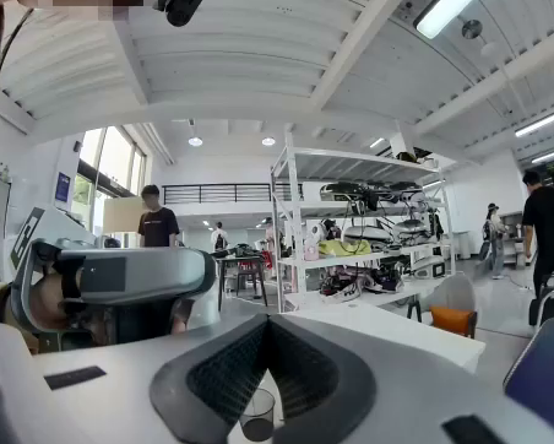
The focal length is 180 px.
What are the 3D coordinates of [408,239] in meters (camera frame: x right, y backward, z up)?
(1.377, -1.706, -0.185)

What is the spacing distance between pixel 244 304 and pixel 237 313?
0.383 m

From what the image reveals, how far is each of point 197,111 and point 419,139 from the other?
11.476 feet

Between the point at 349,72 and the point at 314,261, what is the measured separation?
2015 millimetres

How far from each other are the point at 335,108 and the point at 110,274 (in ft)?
8.801

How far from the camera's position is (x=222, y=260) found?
256.6 cm

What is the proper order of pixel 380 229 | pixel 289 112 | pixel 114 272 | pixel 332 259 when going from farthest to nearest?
1. pixel 289 112
2. pixel 380 229
3. pixel 332 259
4. pixel 114 272

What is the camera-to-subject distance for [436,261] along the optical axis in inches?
66.72

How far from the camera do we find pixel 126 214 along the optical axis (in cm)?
280.3

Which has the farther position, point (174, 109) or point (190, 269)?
point (174, 109)

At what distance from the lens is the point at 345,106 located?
218.9 centimetres

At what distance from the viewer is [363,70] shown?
158.2 centimetres

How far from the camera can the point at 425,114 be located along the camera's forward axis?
220.4 cm

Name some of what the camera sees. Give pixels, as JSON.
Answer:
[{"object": "dark bin", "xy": [258, 415]}]

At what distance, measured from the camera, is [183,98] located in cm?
165.6

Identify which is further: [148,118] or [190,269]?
[148,118]

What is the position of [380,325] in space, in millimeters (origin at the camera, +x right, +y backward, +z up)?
(469, -710, -464)

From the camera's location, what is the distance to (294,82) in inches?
71.74
